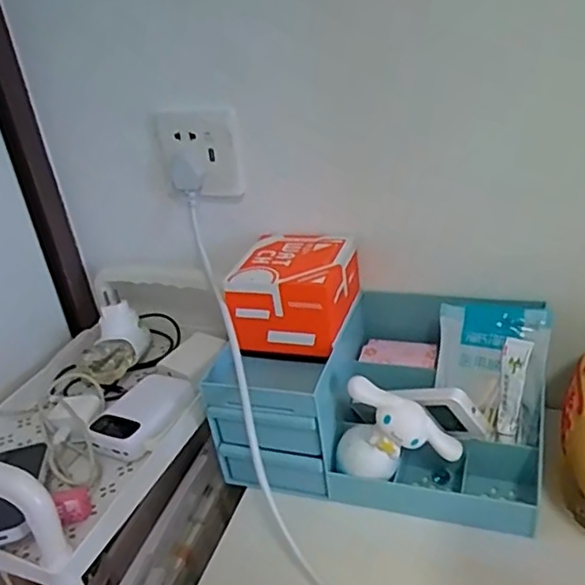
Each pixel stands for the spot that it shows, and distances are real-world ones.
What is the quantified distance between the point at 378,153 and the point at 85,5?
390 millimetres

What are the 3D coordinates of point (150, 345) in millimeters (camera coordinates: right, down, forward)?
(-165, 62, 710)

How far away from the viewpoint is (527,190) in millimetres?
671

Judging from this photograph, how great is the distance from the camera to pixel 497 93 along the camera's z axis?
65.1 centimetres

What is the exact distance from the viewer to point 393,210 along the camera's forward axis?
65.5 centimetres

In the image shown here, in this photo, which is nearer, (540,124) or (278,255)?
(278,255)

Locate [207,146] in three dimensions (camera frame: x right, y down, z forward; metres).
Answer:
(-0.083, -0.143, 0.601)

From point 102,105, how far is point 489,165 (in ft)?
1.550

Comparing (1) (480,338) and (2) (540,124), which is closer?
(1) (480,338)

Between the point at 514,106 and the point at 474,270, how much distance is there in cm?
18.0

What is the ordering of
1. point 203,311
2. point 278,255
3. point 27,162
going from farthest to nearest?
1. point 203,311
2. point 27,162
3. point 278,255

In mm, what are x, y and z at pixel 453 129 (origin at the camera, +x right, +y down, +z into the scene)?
(171, -173, 652)

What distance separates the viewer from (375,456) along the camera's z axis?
533 mm

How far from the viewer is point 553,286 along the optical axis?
0.669 m

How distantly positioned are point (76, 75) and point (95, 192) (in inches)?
5.42

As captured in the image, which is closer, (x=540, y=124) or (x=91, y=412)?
(x=91, y=412)

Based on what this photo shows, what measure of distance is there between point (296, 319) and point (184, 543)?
247 millimetres

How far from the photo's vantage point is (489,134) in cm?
65.7

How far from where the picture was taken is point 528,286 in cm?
67.1

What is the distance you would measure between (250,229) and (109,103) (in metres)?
0.304

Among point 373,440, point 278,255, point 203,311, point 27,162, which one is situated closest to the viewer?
point 373,440

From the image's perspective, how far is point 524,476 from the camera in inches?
21.31

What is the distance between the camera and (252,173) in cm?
60.9
